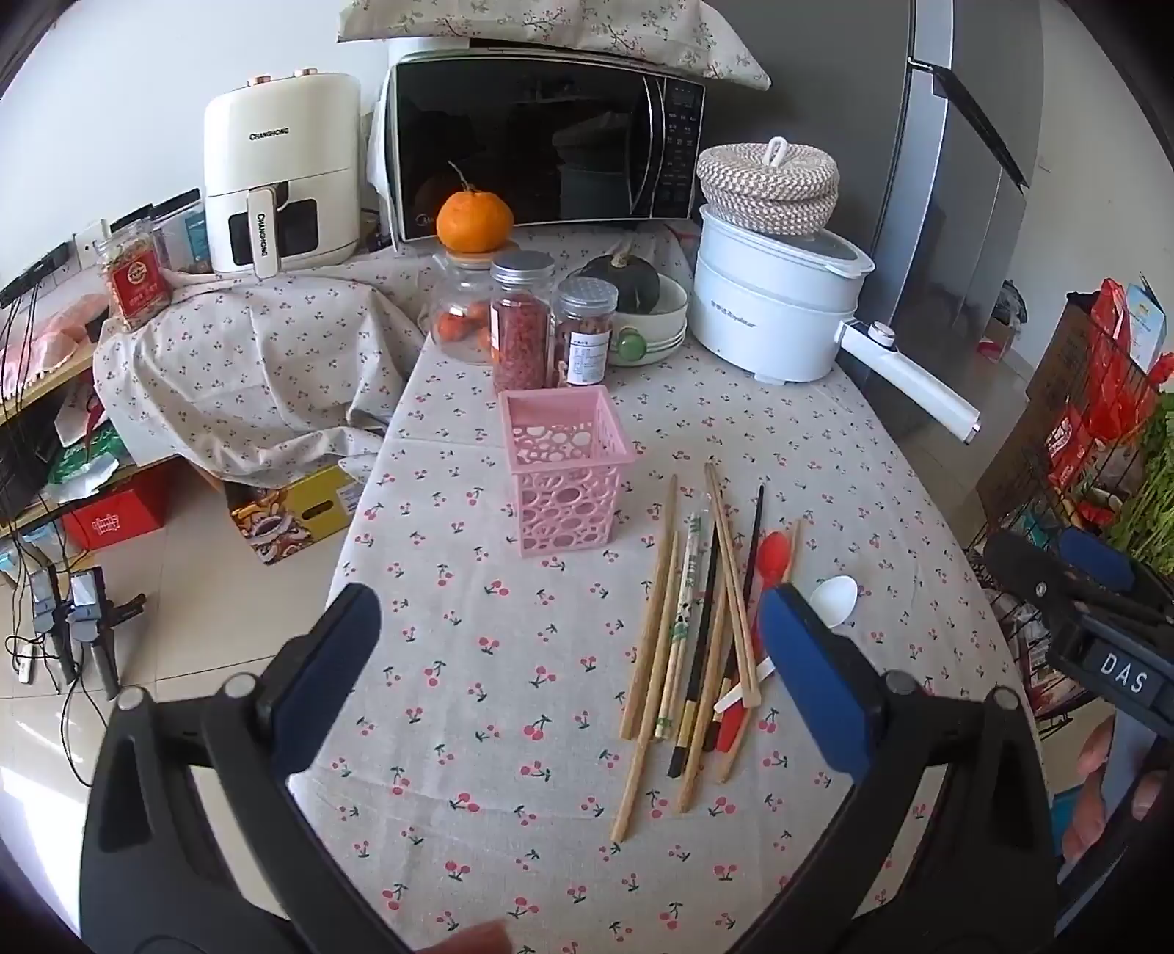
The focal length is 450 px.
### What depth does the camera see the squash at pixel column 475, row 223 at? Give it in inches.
Looks like 16.1 in.

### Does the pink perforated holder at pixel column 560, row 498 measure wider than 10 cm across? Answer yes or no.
no

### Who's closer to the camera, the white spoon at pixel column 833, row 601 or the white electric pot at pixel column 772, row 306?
The white spoon is nearer.

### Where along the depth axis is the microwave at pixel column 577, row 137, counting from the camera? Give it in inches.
It's about 19.2 in away.

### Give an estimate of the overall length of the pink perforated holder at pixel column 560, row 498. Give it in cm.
It comes to about 11.8 cm.

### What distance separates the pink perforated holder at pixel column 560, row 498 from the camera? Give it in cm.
Looks like 29.1 cm.

